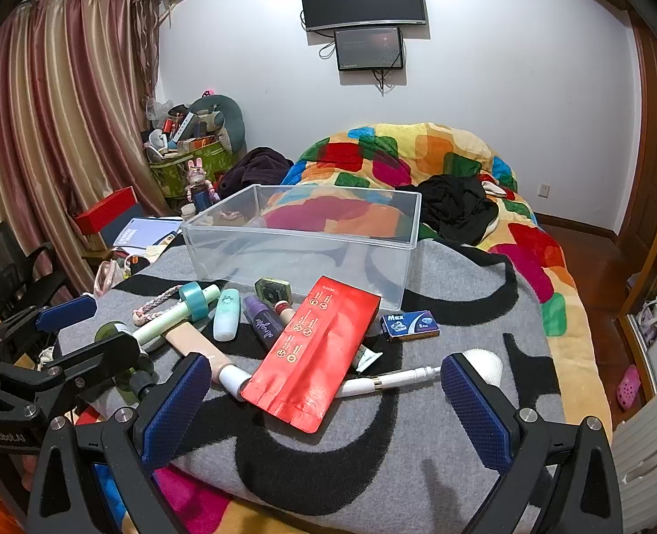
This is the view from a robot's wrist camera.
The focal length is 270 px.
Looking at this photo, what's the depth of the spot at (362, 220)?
0.381 meters.
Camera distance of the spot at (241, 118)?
1.696 meters.
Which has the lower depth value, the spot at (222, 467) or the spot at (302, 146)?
The spot at (222, 467).
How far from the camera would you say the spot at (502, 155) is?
1.456 meters.
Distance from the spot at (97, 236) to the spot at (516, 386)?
1.327 meters.
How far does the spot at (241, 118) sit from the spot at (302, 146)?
0.501 meters.
